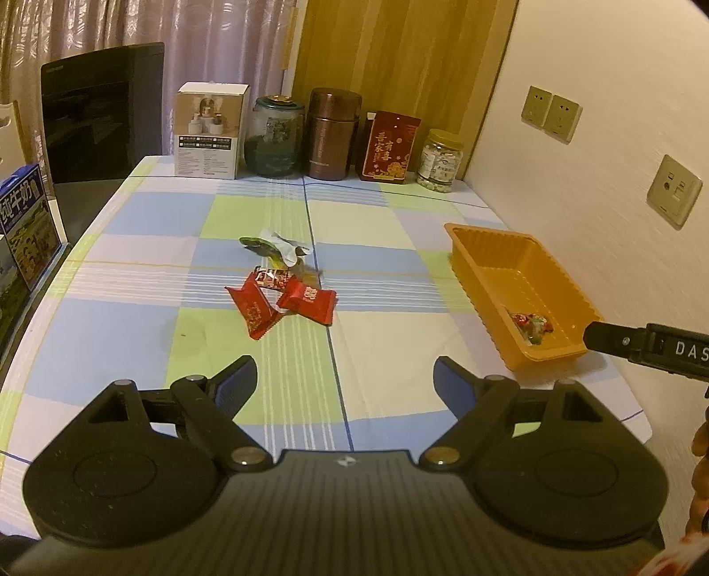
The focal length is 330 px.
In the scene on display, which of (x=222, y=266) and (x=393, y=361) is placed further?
(x=222, y=266)

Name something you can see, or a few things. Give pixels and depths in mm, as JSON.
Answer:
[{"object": "green-and-white wrapper", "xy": [275, 248], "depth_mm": 434}, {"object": "checked tablecloth", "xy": [390, 363], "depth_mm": 359}, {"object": "loose snacks", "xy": [284, 293], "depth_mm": 381}]

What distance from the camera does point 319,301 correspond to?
1.278ft

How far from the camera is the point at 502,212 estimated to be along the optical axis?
2.387 ft

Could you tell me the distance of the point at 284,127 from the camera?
0.61 metres

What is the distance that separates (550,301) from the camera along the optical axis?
484 millimetres

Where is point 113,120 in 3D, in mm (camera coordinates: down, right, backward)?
(-414, -598, -628)

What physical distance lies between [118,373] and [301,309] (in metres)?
0.22

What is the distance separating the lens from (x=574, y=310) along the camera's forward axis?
0.43 meters

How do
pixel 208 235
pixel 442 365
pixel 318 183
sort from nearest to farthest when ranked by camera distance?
pixel 442 365 < pixel 208 235 < pixel 318 183

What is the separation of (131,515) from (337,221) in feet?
1.84

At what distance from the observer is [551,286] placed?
0.49 meters

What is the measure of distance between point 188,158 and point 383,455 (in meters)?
0.67

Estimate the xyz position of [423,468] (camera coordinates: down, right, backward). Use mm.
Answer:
(38, 16, -58)

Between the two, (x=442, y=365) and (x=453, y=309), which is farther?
(x=453, y=309)

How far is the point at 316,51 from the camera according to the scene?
597mm

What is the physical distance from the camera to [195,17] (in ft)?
3.33

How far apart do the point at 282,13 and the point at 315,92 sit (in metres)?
0.92
